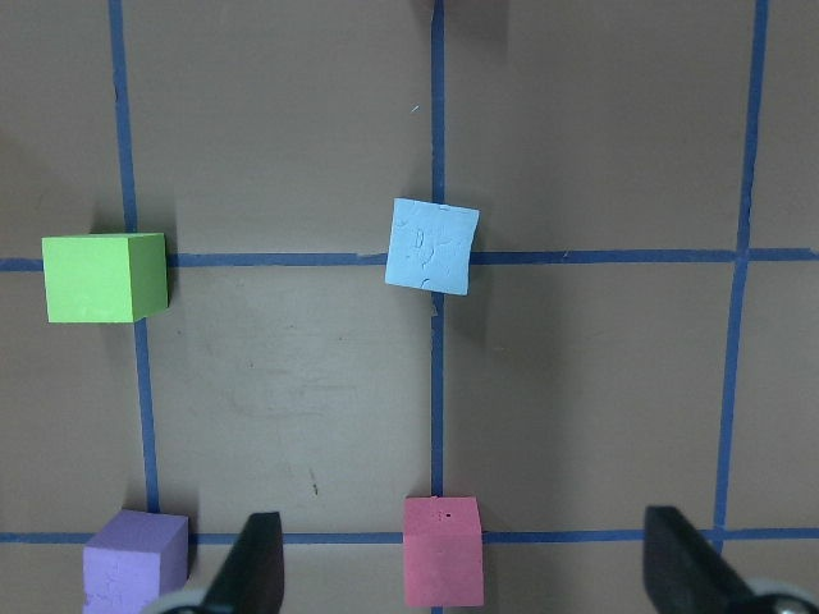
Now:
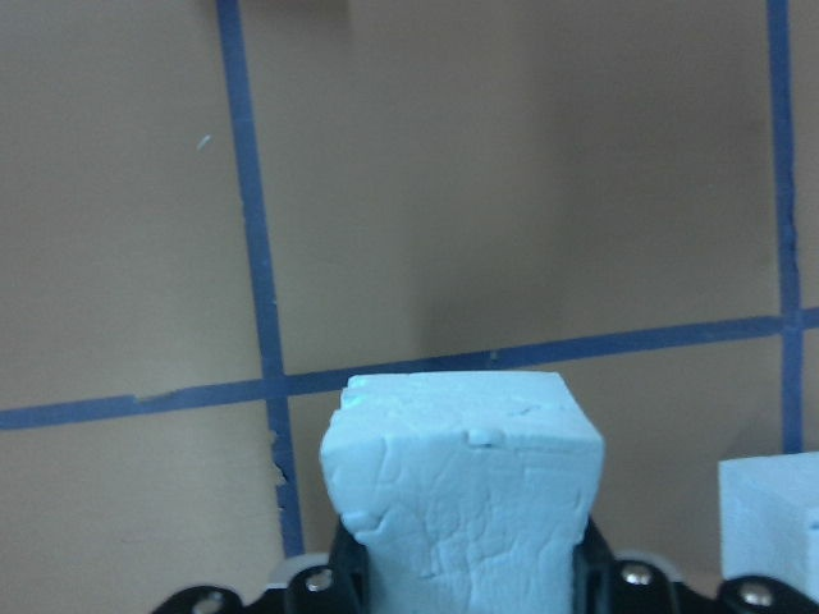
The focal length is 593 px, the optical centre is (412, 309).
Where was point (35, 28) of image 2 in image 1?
[328, 32]
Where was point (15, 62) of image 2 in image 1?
[314, 50]
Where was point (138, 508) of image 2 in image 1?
[350, 318]
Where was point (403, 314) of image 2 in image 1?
[517, 223]
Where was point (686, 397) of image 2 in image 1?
[674, 291]
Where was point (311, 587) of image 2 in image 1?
on the gripper
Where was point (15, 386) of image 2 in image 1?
[290, 240]
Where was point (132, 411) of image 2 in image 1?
[354, 262]
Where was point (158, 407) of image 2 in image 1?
[369, 261]
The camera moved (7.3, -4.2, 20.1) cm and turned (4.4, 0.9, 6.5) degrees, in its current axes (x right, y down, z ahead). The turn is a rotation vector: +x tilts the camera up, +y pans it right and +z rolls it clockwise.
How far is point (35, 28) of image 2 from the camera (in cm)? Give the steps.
In image 1: (328, 32)
Lens distortion: small
Corrected for the turn = (328, 32) rotated by (-4.4, -0.9, -6.5) degrees = (294, 96)
Shift in x = 294 - 35 = 259 px
Pixels from centre = 294 - 412 = -118 px
Depth = (focal length * move right - pixels from centre * move ahead) / shift = (593 * 7.3 - (-118) * 20.1) / 259 = (4328.9 - (-2371.8)) / 259 = 6700.7 / 259 = 25.9 cm
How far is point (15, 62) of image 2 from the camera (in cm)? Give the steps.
In image 1: (314, 50)
Lens distortion: small
Corrected for the turn = (314, 50) rotated by (-4.4, -0.9, -6.5) degrees = (282, 115)
Shift in x = 282 - 15 = 267 px
Pixels from centre = 282 - 412 = -130 px
Depth = (focal length * move right - pixels from centre * move ahead) / shift = (593 * 7.3 - (-130) * 20.1) / 267 = (4328.9 - (-2613)) / 267 = 6941.9 / 267 = 26.0 cm
